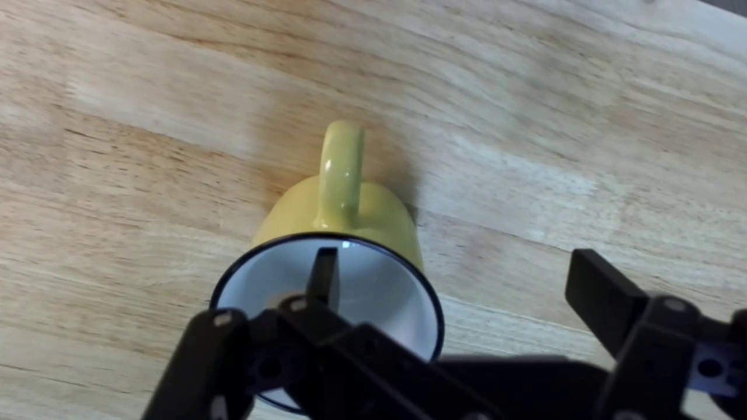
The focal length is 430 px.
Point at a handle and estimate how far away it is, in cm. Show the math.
Position in the image: (341, 167)
Edges: (335, 229), (346, 121)
Size in pixels = sqrt((346 - 335)^2 + (229 - 121)^2) = 109 px
Physical size ≈ 4.4 cm
Distance from the camera = focal length * physical size / size in pixels = 430 * 4.4 / 109 = 17.4 cm
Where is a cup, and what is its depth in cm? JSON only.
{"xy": [338, 212], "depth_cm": 16.4}
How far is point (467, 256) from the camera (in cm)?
25.9
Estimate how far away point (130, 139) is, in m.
0.229
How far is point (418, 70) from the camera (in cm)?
21.4
